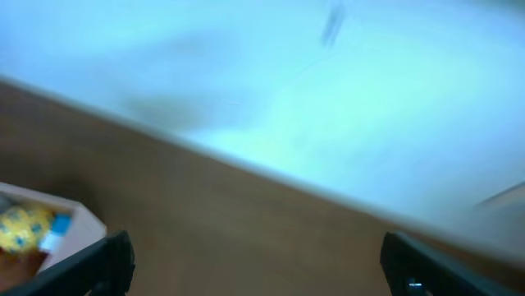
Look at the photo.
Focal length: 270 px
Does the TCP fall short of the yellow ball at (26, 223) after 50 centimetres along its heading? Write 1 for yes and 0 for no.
0
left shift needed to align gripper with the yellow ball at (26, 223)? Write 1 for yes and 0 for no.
1
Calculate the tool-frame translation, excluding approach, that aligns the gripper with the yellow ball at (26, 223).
left 33.9 centimetres, then down 18.7 centimetres
